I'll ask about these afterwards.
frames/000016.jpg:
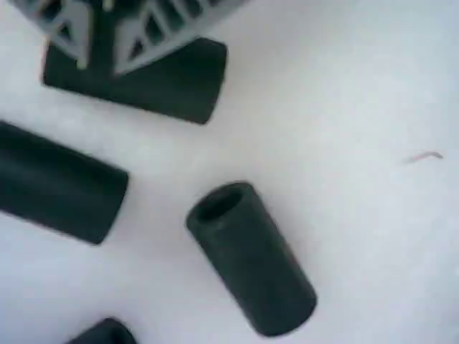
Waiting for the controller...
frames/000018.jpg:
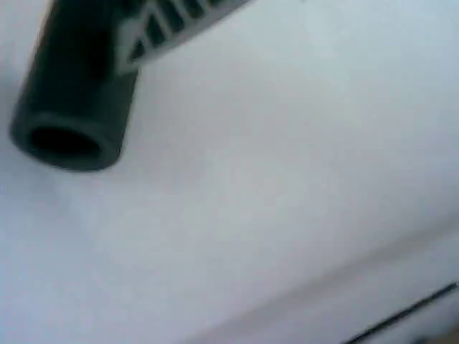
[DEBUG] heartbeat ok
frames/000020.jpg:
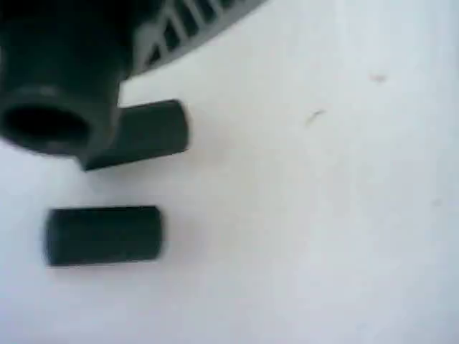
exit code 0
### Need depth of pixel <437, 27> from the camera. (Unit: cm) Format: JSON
{"result_cm": 21.5}

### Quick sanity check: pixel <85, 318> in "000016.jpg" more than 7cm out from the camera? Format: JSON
{"result": true}

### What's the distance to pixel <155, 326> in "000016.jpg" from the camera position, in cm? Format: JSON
{"result_cm": 15.6}

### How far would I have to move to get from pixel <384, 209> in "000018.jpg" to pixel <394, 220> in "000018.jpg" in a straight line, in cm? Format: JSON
{"result_cm": 0.8}

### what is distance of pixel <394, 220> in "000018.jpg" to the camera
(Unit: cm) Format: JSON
{"result_cm": 16.1}

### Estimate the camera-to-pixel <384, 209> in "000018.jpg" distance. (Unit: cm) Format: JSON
{"result_cm": 15.9}

